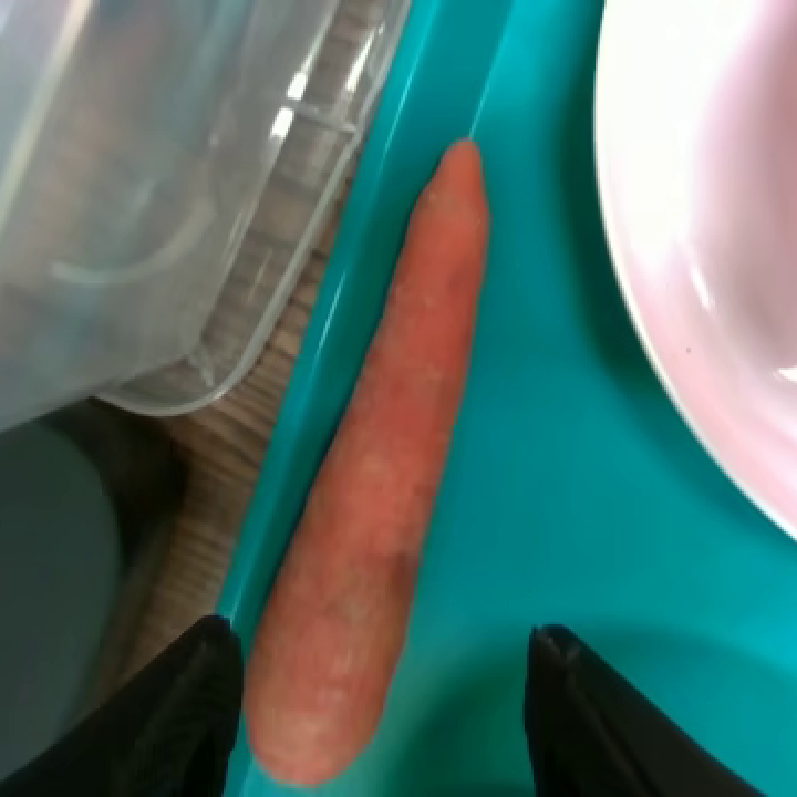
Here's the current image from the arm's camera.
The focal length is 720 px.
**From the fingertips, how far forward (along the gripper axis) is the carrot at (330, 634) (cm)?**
2.9cm

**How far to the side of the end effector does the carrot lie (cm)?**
0.9cm to the left

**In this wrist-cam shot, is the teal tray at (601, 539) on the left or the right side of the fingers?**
right

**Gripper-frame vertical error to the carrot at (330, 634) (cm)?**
2.5cm down

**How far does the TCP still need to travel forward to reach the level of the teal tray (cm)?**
5.1cm

